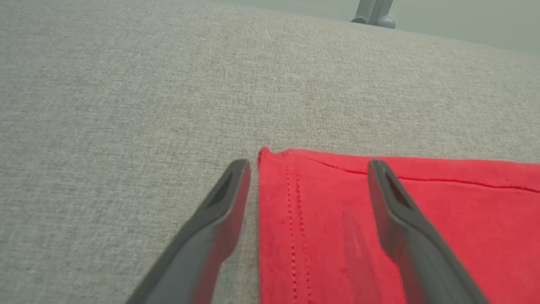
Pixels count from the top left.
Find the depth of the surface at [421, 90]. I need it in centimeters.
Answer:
It's about 20 centimeters away.
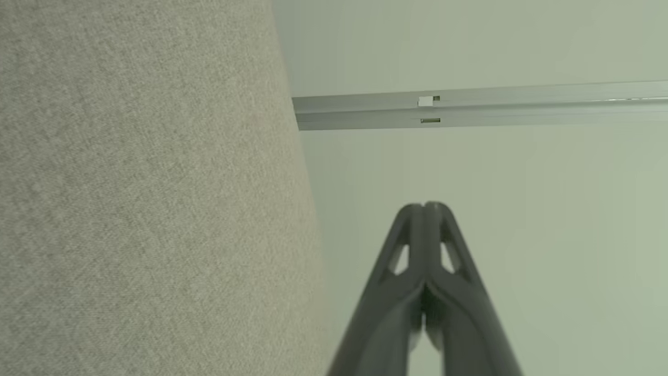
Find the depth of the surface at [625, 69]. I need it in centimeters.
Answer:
It's about 64 centimeters away.
